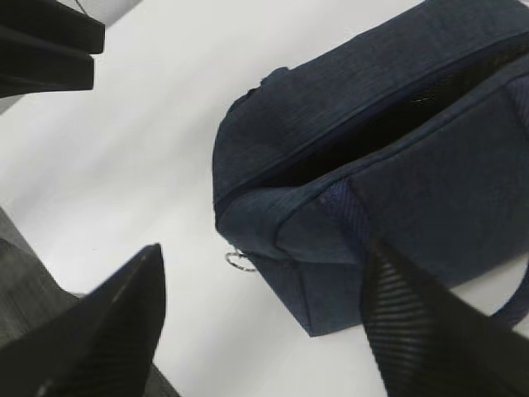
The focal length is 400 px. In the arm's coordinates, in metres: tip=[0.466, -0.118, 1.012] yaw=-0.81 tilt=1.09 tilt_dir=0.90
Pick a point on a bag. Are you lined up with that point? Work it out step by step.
Bag: at (388, 158)
Spot straight below the gripper: below the image
Error right in the image ≈ 0.051 m
Error up in the image ≈ 0.074 m
Image right, in the arm's axes = (cos(yaw), sin(yaw)) = (cos(-0.81), sin(-0.81)) = (0.689, -0.724)
Image up, in the arm's axes = (-sin(yaw), cos(yaw)) = (0.724, 0.689)
Move = error right * image right + error up * image up = 0.051 * (0.689, -0.724) + 0.074 * (0.724, 0.689) = (0.089, 0.014) m
Target = tip + move = (0.466, -0.118) + (0.089, 0.014) = (0.555, -0.104) m
Distance to move = sqrt(0.089^2 + 0.014^2) = 0.090 m
Lined up (within 0.02 m)? 0.090 >= 0.02, so no
